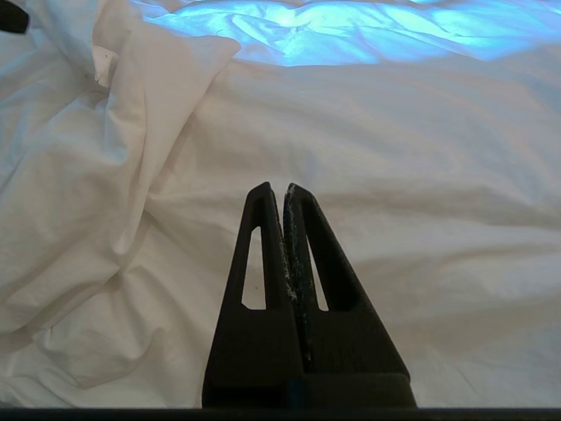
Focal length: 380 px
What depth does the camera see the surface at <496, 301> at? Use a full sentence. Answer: From where the picture was taken, the surface at <496, 301> is about 29.2 cm away.
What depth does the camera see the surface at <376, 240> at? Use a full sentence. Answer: From where the picture was taken, the surface at <376, 240> is about 31.2 cm away.
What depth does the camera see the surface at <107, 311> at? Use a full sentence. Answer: From where the picture was taken, the surface at <107, 311> is about 35.9 cm away.
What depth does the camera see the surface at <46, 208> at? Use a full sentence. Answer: From where the picture was taken, the surface at <46, 208> is about 29.3 cm away.
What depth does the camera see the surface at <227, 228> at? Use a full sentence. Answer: From where the picture was taken, the surface at <227, 228> is about 34.6 cm away.
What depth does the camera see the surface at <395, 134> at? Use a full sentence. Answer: From where the picture was taken, the surface at <395, 134> is about 37.7 cm away.
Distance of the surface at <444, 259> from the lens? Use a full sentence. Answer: Looking through the camera, the surface at <444, 259> is about 30.7 cm away.
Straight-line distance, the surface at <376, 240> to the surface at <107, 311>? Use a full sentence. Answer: The direct distance between the surface at <376, 240> and the surface at <107, 311> works out to 26.3 cm.
